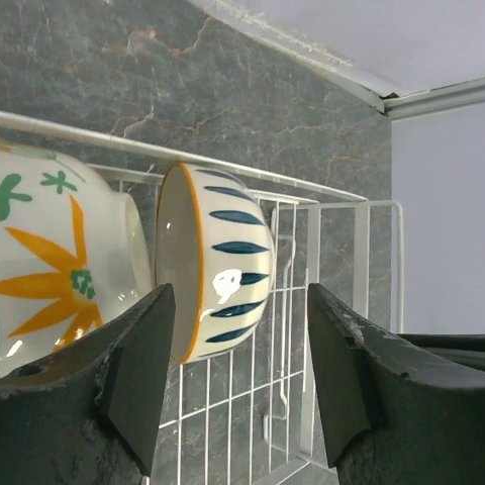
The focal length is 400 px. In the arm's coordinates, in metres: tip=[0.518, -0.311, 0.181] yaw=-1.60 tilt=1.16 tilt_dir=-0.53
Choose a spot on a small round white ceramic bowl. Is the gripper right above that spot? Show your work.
Small round white ceramic bowl: pixel (213, 234)
Going straight down, the gripper lands at: (55, 280)
Error right in the picture: about 0.013 m
Error up in the picture: about 0.023 m
Picture right, in the arm's axes = (cos(yaw), sin(yaw)) = (cos(-1.60), sin(-1.60)) = (-0.029, -1.000)
Picture up, in the arm's axes = (-sin(yaw), cos(yaw)) = (1.000, -0.029)
Move = error right * picture right + error up * picture up = 0.013 * (-0.029, -1.000) + 0.023 * (1.000, -0.029) = (0.023, -0.014) m
New position = tip + move = (0.518, -0.311) + (0.023, -0.014) = (0.541, -0.325) m
Distance to move = sqrt(0.023^2 + (-0.014)^2) = 0.027 m
Lined up (within 0.02 m)? 0.027 >= 0.02, so no
